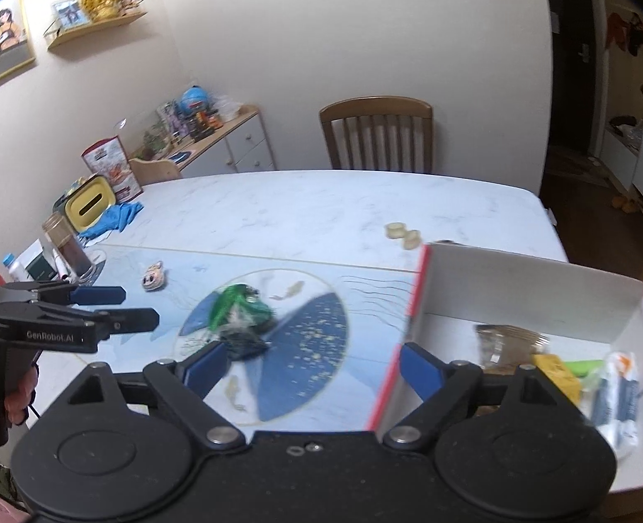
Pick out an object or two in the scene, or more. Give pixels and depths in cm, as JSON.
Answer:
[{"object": "green packet", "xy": [238, 305], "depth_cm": 37.2}, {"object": "red-and-white box", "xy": [529, 290], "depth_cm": 27.3}]

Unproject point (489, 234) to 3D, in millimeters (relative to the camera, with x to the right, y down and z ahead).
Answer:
(271, -46, 445)

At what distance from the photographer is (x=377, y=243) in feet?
1.566

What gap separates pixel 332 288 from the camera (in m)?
0.424

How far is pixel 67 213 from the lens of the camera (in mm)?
669

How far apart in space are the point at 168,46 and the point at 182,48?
2.82 inches

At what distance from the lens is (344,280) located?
1.420ft

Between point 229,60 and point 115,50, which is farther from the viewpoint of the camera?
point 229,60

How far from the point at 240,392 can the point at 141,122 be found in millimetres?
1154

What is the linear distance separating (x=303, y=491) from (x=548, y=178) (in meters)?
2.584

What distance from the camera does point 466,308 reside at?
328 millimetres

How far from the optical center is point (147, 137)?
1.010 metres

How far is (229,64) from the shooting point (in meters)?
1.164

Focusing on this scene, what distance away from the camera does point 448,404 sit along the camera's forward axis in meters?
0.066

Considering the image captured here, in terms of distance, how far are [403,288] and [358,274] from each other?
70mm

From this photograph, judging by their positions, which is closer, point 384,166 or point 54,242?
point 54,242

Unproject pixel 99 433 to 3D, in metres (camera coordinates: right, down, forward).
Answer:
(-0.047, 0.035, 0.044)

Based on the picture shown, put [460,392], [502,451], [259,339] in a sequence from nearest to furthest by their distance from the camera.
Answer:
1. [502,451]
2. [460,392]
3. [259,339]
